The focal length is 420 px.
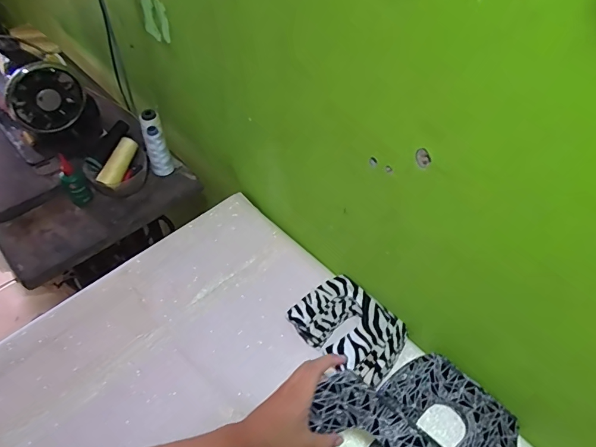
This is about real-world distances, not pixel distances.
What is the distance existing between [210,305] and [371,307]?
27.7cm

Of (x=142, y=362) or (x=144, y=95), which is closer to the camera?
(x=142, y=362)

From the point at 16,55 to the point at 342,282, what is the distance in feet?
2.62

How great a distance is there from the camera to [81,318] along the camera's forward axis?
0.70 meters

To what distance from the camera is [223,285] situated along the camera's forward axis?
75.6 centimetres

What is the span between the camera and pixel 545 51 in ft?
1.09

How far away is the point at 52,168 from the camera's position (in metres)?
0.91

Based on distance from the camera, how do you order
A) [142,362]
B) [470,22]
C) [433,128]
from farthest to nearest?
[142,362] → [433,128] → [470,22]

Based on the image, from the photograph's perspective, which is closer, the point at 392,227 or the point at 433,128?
the point at 433,128

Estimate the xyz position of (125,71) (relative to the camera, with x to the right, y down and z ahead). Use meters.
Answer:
(-0.405, -0.357, 0.986)

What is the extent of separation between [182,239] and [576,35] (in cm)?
67.2

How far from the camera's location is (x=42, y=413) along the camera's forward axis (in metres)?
0.61

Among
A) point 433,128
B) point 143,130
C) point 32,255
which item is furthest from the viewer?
point 143,130

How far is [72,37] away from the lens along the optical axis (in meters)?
1.22

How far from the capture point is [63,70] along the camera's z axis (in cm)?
80.7

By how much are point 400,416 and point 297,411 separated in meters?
0.12

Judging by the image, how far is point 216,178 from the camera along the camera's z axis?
925mm

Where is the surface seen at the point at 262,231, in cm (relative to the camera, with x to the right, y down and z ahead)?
(-7.2, 1.6, 83.7)

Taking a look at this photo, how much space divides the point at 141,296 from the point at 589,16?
696mm

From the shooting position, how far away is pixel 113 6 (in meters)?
0.89

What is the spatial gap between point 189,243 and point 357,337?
1.187 feet

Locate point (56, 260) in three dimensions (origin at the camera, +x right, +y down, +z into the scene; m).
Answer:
(-0.461, 0.071, 0.791)
